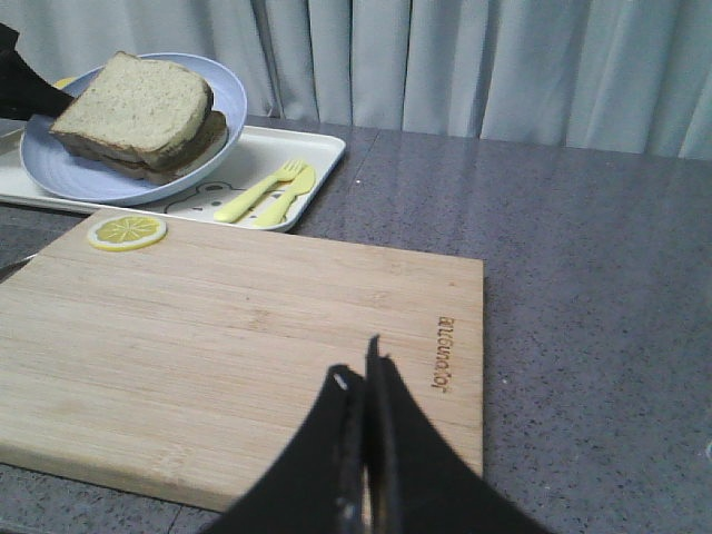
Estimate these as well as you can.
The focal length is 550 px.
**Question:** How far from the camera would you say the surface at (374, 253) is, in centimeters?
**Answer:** Estimated at 43.3 centimeters.

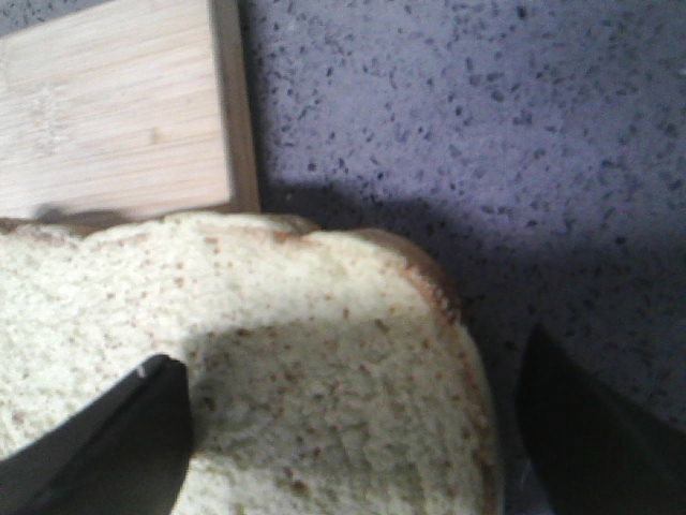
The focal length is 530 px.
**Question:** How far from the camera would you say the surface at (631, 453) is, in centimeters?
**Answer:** Estimated at 7.6 centimeters.

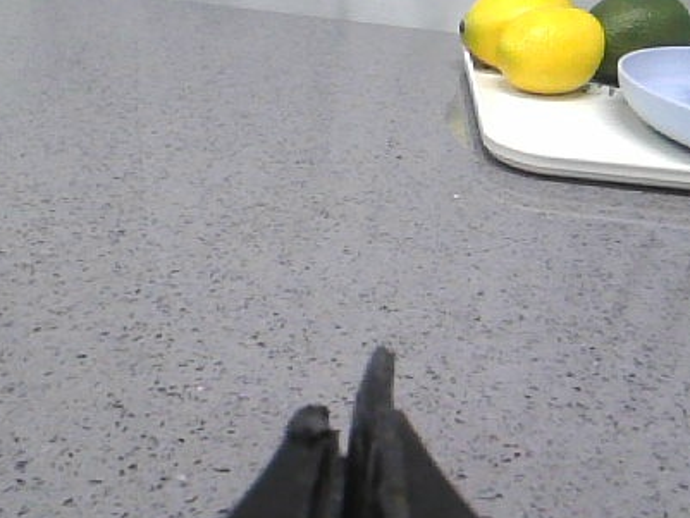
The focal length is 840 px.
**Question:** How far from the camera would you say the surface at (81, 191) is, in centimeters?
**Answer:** Estimated at 36.8 centimeters.

